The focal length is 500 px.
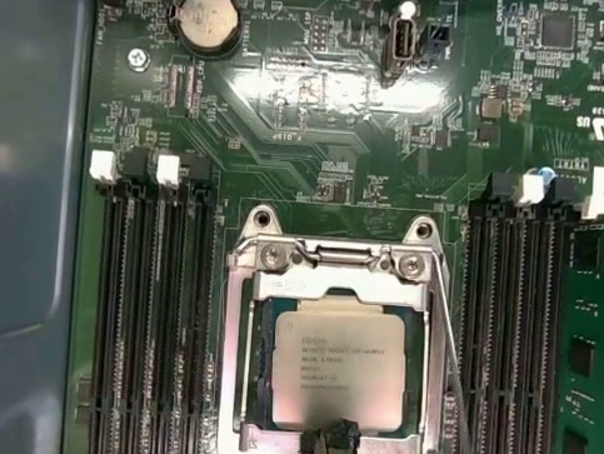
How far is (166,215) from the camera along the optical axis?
0.17m

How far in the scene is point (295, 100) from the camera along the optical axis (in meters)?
0.17

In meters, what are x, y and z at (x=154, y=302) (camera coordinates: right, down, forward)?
(-0.050, 0.026, 0.167)

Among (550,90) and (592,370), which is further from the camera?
(550,90)

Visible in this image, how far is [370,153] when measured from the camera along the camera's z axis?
175mm

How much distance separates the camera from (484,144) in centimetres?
17.7

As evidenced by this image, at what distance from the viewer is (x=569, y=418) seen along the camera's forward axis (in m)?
0.16

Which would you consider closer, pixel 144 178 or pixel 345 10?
pixel 144 178

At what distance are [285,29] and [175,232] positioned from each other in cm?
8.1

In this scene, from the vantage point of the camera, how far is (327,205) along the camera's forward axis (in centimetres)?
17.4

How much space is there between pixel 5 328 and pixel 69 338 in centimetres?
3.5

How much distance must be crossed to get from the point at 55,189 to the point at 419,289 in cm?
12.4

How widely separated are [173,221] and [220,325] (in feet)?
0.13

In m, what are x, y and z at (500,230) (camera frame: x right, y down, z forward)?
(0.068, 0.001, 0.170)

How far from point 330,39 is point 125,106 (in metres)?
0.08

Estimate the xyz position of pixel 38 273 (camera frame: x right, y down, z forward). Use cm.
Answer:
(-8.1, 1.4, 14.9)

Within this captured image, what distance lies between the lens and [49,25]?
149mm

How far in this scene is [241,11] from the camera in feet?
0.58

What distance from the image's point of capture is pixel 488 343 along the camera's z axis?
0.557ft

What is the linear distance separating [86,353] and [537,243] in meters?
0.16
